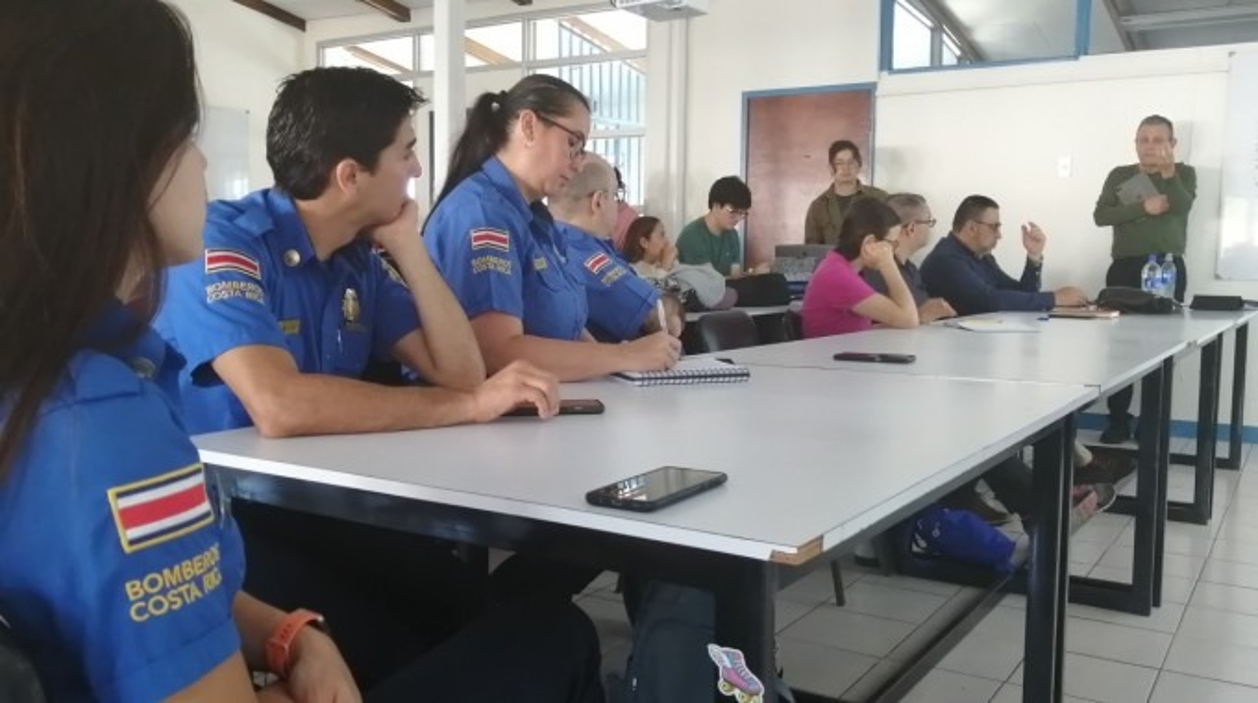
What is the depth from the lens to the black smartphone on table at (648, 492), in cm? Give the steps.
Edges: (585, 499), (727, 476)
Real size across the view: about 13.0 cm
Apparent size = sqrt((727 - 585)^2 + (499 - 476)^2) = 144 px
Focal length: about 1050 px
Depth = focal length * real size / apparent size = 1050 * 13.0 / 144 = 94.8 cm
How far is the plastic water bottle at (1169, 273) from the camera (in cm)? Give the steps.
Edges: (1168, 252), (1169, 298)
Real size across the view: about 21.9 cm
Apparent size = sqrt((1169 - 1168)^2 + (298 - 252)^2) = 46 px
Depth = focal length * real size / apparent size = 1050 * 21.9 / 46 = 499.9 cm
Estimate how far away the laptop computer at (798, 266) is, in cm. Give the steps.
Edges: (774, 248), (833, 248)
Real size across the view: about 30.7 cm
Apparent size = 833 - 774 = 59 px
Depth = focal length * real size / apparent size = 1050 * 30.7 / 59 = 546.4 cm
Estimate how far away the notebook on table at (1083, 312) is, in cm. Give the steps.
Edges: (1048, 312), (1119, 312)
Real size across the view: about 26.3 cm
Apparent size = 1119 - 1048 = 71 px
Depth = focal length * real size / apparent size = 1050 * 26.3 / 71 = 388.9 cm
